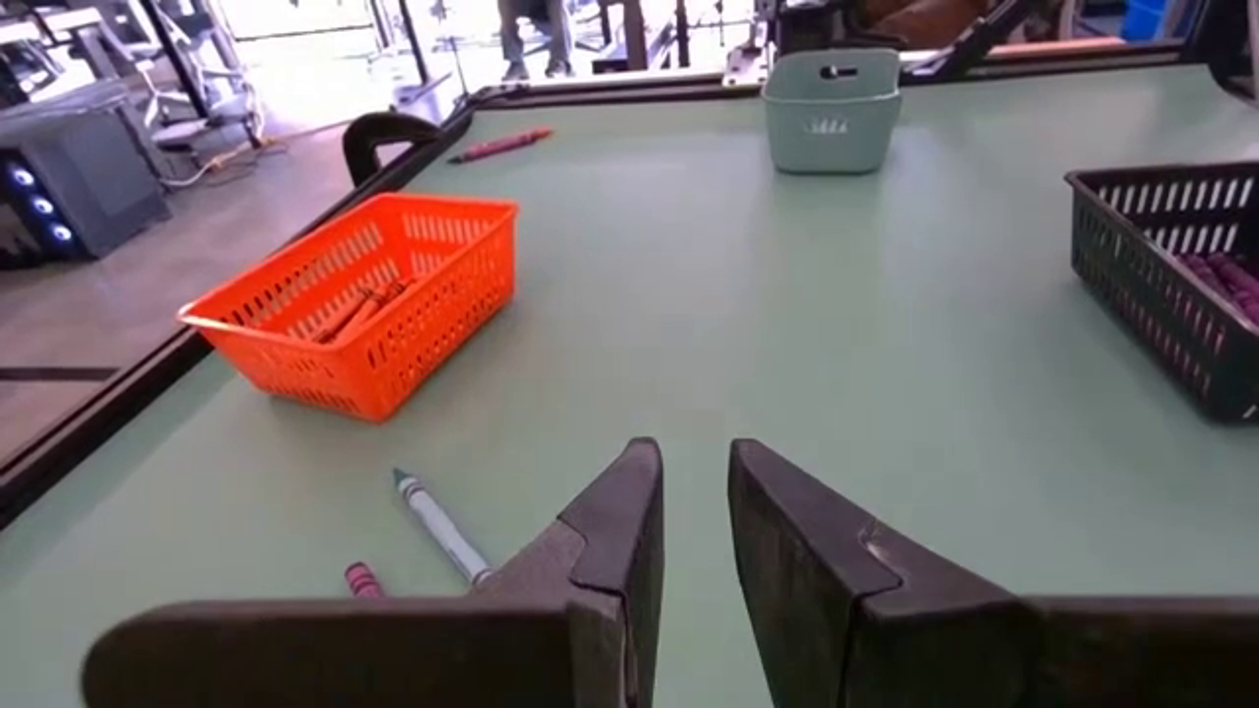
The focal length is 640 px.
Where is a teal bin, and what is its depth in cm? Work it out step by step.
Location: (807, 117)
Edge pixels: (766, 111), (898, 111)
Size in the image = 898 - 766 = 132 px
Physical size ≈ 10.2 cm
Distance = focal length · physical size / size in the image = 640 · 10.2 / 132 = 49.5 cm
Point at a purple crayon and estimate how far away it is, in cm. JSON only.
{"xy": [368, 583], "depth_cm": 25.5}
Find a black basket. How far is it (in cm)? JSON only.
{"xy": [1155, 213], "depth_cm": 34.3}
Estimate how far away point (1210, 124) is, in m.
0.530
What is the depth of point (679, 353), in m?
0.360
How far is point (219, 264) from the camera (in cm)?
251.6
